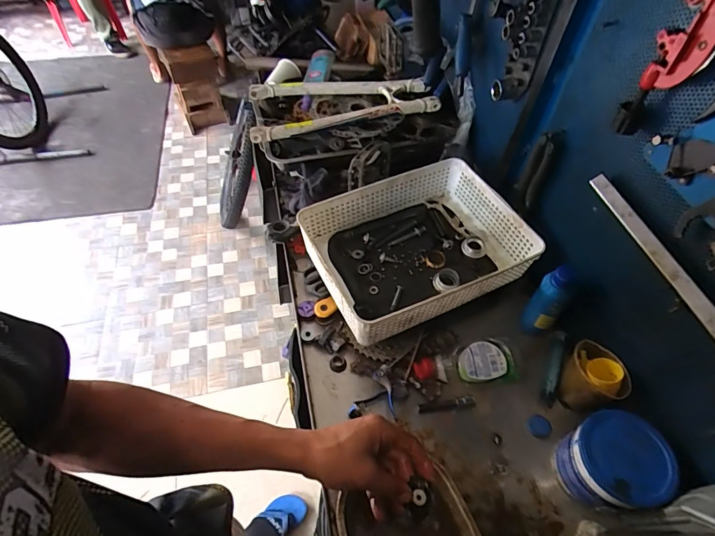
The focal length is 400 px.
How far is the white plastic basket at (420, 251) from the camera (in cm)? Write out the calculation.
Endpoints: (324, 284), (508, 203)
Actual size ≈ 33.8 cm
Size in the image = √((508 − 324)² + (284 − 203)²) = 201 px
Depth = focal length × actual size / size in the image = 400 × 33.8 / 201 = 67.3 cm
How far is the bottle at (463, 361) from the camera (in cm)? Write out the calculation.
Endpoints: (414, 377), (511, 353)
Actual size ≈ 15.3 cm
Size in the image = √((511 − 414)² + (377 − 353)²) = 100 px
Depth = focal length × actual size / size in the image = 400 × 15.3 / 100 = 61.2 cm
